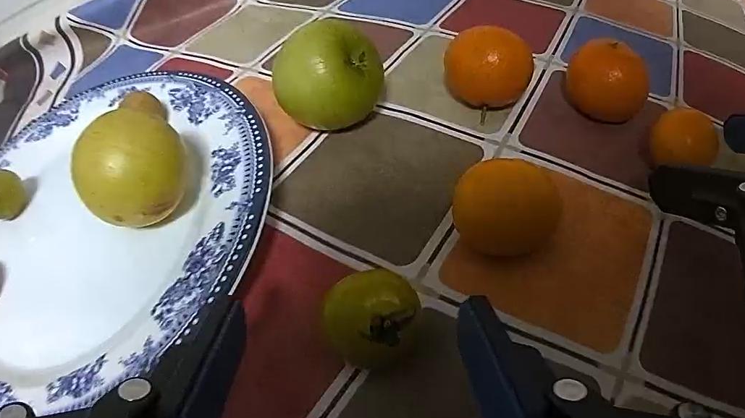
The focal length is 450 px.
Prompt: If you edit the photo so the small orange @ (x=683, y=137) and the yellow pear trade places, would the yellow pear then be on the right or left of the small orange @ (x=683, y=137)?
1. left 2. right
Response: 2. right

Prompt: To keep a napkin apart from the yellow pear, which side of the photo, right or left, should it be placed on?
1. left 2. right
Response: 2. right

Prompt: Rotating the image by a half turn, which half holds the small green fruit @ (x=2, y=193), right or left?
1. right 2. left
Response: 1. right

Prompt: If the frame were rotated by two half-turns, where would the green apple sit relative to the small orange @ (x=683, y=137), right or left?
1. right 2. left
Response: 2. left

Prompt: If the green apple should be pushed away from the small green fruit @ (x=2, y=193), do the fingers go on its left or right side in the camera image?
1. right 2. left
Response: 2. left

